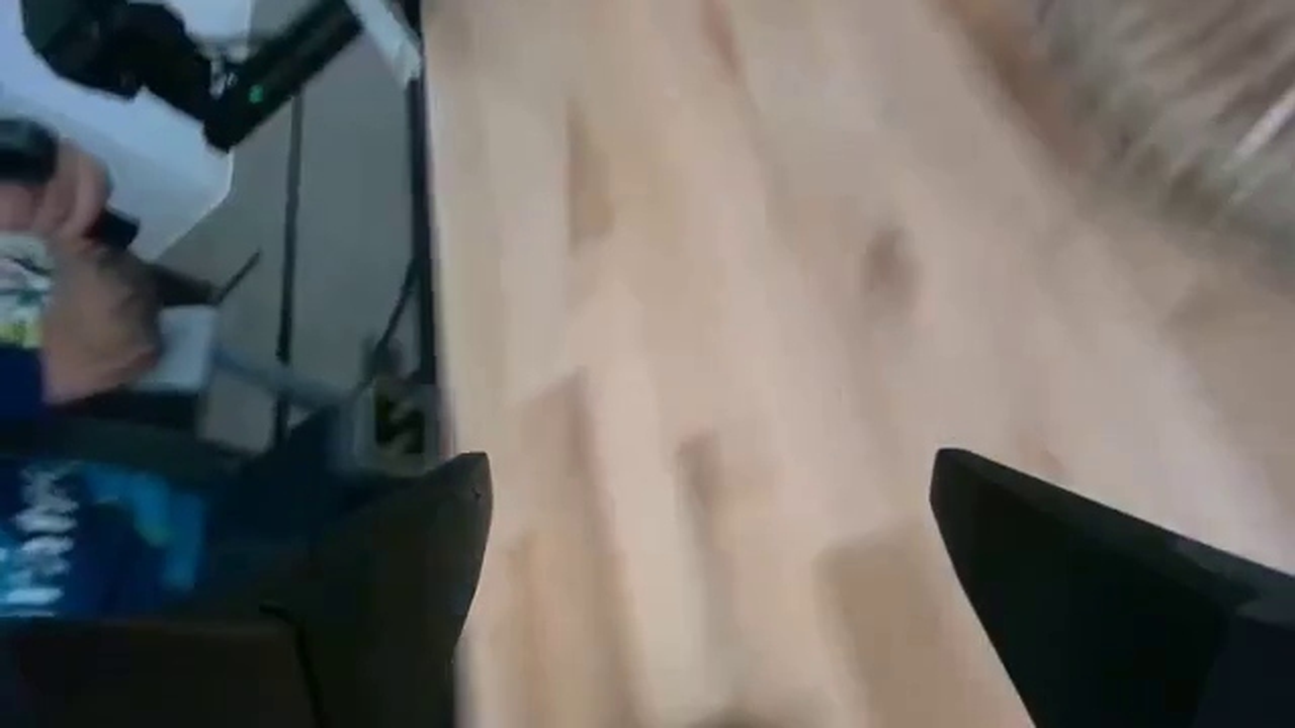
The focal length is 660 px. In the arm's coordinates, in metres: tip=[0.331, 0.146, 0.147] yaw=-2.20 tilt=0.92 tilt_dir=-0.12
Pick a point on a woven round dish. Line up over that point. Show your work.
Woven round dish: pixel (1176, 67)
Going straight down, the gripper lands at: (923, 564)
Error right in the image ~ 0.113 m
Error up in the image ~ 0.161 m
Image right, in the arm's axes = (cos(yaw), sin(yaw)) = (cos(-2.20), sin(-2.20)) = (-0.589, -0.808)
Image up, in the arm's axes = (-sin(yaw), cos(yaw)) = (0.808, -0.589)
Move = error right * image right + error up * image up = 0.113 * (-0.589, -0.808) + 0.161 * (0.808, -0.589) = (0.064, -0.186) m
Target = tip + move = (0.331, 0.146) + (0.064, -0.186) = (0.395, -0.040) m
Distance to move = sqrt(0.064**2 + (-0.186)**2) = 0.197 m
Lined up already (within 0.02 m)? 0.197 >= 0.02, so no
